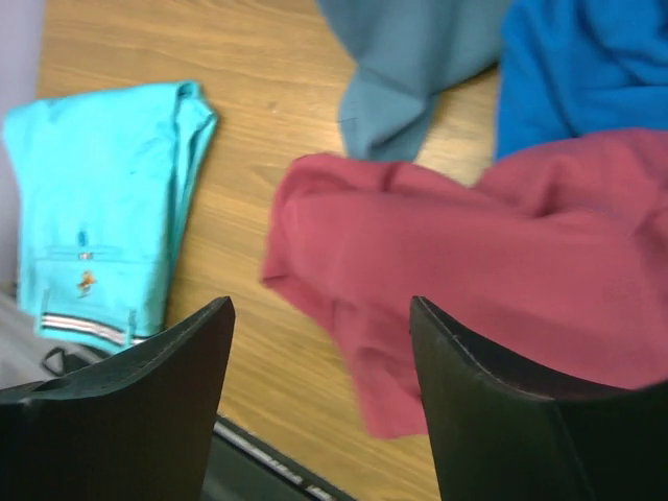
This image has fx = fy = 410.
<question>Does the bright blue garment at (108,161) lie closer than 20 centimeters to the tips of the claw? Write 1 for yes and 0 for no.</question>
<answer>0</answer>
